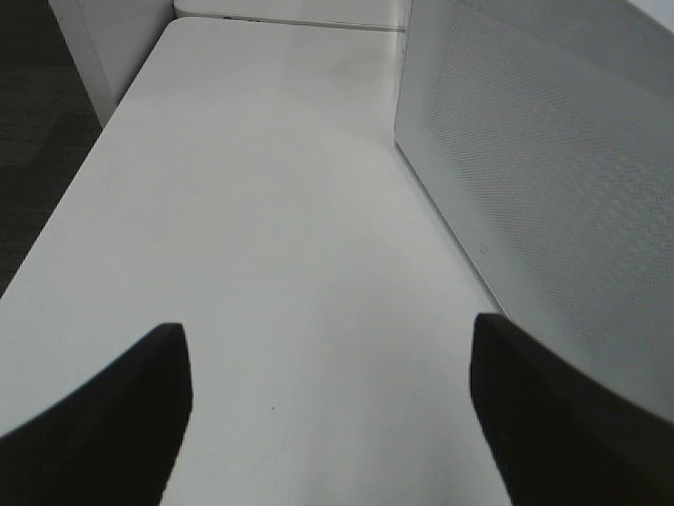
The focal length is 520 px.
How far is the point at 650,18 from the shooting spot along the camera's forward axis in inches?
8.72

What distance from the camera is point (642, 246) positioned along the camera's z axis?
25.4 cm

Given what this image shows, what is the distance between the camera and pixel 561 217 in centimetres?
30.9

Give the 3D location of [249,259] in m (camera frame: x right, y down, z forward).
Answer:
(-0.075, 0.026, 0.453)

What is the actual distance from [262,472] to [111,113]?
1.488 ft

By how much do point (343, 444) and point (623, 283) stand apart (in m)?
0.201

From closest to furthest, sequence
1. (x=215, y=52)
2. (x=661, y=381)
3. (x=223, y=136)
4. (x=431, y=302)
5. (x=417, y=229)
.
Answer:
1. (x=661, y=381)
2. (x=431, y=302)
3. (x=417, y=229)
4. (x=223, y=136)
5. (x=215, y=52)

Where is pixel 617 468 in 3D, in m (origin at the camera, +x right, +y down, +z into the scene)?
(0.035, 0.030, 0.065)

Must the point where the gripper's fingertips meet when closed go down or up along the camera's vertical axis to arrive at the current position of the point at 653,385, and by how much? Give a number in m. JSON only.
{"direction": "down", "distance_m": 0.047}

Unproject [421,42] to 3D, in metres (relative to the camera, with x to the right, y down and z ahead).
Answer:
(0.073, -0.157, 0.439)

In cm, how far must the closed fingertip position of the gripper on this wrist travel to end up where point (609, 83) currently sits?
21.2

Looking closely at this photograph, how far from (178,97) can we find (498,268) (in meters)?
0.415

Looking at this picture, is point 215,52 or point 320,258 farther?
point 215,52

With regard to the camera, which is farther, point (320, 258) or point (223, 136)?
point (223, 136)

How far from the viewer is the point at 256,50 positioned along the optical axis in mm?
676

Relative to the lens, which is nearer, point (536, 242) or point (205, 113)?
point (536, 242)

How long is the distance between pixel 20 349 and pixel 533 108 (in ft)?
1.310

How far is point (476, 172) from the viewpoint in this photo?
39.9 cm

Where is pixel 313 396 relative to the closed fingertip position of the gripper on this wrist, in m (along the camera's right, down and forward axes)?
(-0.015, 0.088, 0.252)

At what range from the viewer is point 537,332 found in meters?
0.366

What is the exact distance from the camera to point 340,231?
1.557 ft

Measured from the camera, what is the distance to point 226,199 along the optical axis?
1.643ft

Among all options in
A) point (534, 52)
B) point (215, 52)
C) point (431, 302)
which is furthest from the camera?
point (215, 52)

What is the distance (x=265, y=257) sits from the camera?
1.491 feet

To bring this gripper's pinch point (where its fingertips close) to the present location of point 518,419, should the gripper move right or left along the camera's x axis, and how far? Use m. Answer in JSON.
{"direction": "right", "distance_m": 0.034}

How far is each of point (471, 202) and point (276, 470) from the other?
0.246 meters

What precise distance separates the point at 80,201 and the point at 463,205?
35.5cm
